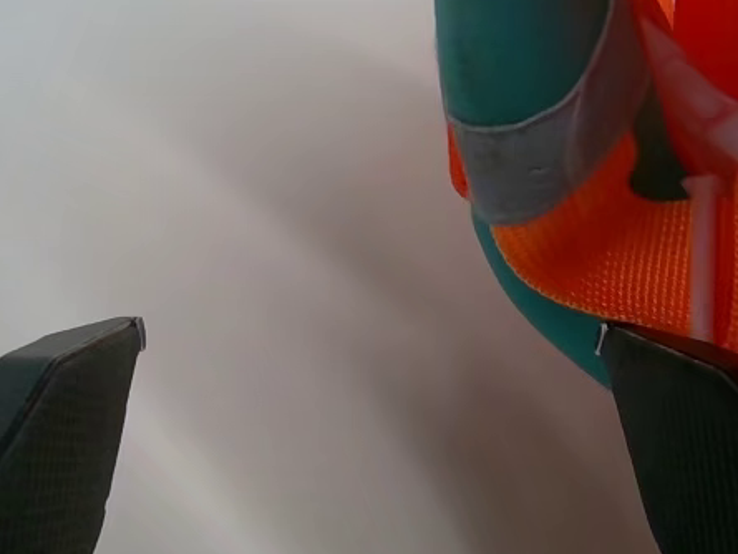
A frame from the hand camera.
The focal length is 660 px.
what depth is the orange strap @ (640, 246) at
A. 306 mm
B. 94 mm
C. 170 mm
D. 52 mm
B
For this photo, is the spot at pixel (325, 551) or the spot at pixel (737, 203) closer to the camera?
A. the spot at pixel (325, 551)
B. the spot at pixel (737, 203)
B
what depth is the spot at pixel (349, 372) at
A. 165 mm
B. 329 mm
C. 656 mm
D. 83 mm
A
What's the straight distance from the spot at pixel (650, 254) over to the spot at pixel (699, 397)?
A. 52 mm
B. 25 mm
B
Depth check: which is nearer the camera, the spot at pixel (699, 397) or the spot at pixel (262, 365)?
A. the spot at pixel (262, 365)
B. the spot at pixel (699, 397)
B
